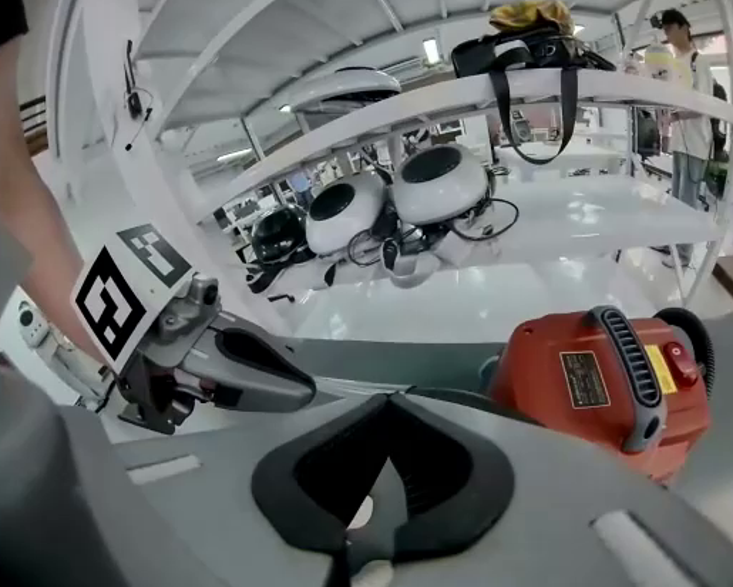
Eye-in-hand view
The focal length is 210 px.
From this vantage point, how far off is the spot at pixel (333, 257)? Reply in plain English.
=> The picture puts the spot at pixel (333, 257) at a depth of 71.3 cm.
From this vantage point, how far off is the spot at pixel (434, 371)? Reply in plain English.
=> The picture puts the spot at pixel (434, 371) at a depth of 66.3 cm.
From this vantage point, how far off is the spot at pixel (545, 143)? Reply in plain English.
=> The picture puts the spot at pixel (545, 143) at a depth of 92.5 cm.
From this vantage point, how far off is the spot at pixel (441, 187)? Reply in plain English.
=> The picture puts the spot at pixel (441, 187) at a depth of 48.2 cm.
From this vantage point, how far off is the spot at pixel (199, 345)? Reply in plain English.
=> The picture puts the spot at pixel (199, 345) at a depth of 13.7 cm.
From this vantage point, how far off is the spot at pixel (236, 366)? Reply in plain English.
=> The picture puts the spot at pixel (236, 366) at a depth of 14.2 cm.
